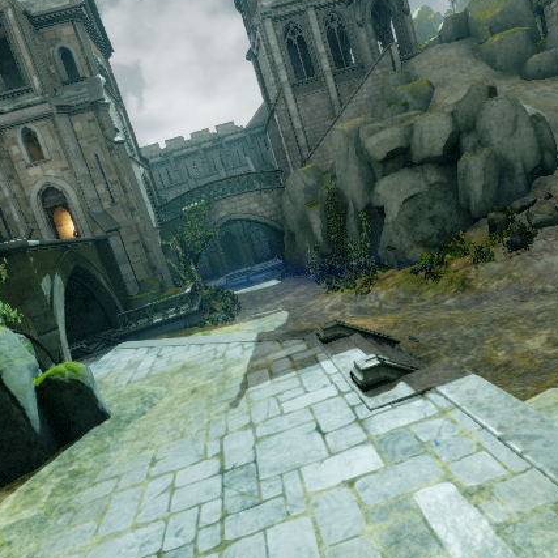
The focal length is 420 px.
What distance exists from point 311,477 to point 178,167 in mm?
47363

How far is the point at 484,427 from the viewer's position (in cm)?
542

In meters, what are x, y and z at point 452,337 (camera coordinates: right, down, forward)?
(4.40, 1.48, 10.53)

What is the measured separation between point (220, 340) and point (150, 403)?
396 centimetres

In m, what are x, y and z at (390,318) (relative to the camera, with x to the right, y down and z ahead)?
(3.76, 1.31, 14.09)

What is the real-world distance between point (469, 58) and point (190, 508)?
95.1 feet

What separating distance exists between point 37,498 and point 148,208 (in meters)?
21.3

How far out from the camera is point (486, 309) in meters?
13.3

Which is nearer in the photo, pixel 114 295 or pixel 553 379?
pixel 553 379

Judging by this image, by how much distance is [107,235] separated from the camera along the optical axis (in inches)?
888

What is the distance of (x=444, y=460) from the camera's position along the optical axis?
5080mm

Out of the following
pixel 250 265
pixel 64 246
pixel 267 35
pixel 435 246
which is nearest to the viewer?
pixel 64 246

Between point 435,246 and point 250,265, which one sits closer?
point 435,246

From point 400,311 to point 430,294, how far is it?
4.95ft

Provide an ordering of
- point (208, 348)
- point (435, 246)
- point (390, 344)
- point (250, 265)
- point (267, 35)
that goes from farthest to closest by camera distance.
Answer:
point (250, 265)
point (267, 35)
point (435, 246)
point (208, 348)
point (390, 344)

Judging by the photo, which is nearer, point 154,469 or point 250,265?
point 154,469

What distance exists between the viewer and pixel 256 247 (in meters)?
53.9

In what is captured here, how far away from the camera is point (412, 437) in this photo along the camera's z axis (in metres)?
5.72

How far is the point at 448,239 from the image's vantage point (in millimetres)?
18497

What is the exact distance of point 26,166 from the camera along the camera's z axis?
2333 cm

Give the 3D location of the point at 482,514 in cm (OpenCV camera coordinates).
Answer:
(203, 234, 417)

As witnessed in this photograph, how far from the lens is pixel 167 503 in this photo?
19.7 feet

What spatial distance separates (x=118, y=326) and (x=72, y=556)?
17.6 m
